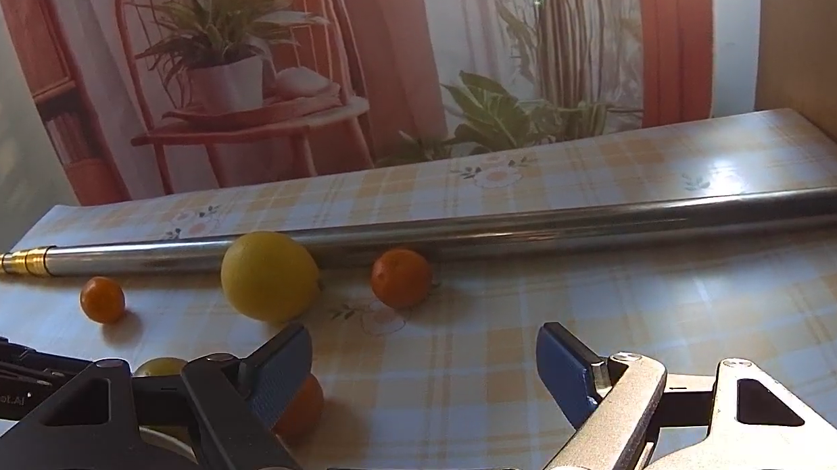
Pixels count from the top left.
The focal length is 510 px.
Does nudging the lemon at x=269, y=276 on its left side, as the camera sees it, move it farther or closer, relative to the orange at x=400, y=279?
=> Closer.
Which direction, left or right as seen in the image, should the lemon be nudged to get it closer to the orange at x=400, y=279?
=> Right.
